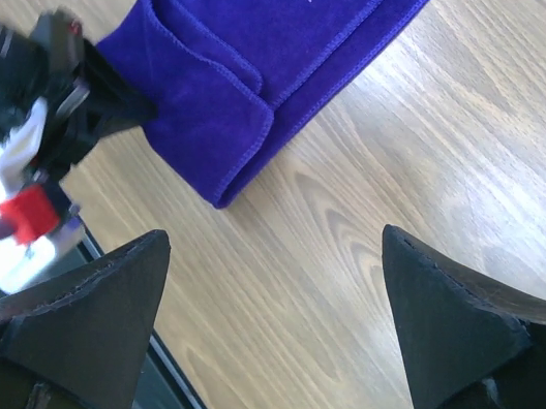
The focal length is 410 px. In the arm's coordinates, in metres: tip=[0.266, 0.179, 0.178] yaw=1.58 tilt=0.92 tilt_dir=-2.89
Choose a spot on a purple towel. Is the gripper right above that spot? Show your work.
Purple towel: pixel (264, 23)
Where the gripper would land: (344, 213)
Offset right in the image ~ -0.055 m
Offset up in the image ~ 0.140 m
Image right, in the arm's axes = (cos(yaw), sin(yaw)) = (cos(1.58), sin(1.58)) = (-0.009, 1.000)
Image up, in the arm's axes = (-sin(yaw), cos(yaw)) = (-1.000, -0.009)
Move = offset right * image right + offset up * image up = -0.055 * (-0.009, 1.000) + 0.140 * (-1.000, -0.009) = (-0.140, -0.056) m
Target = tip + move = (0.266, 0.179) + (-0.140, -0.056) = (0.126, 0.123) m
Length of the move = sqrt((-0.140)**2 + (-0.056)**2) = 0.151 m
Lined up (within 0.02 m)? 0.151 >= 0.02, so no
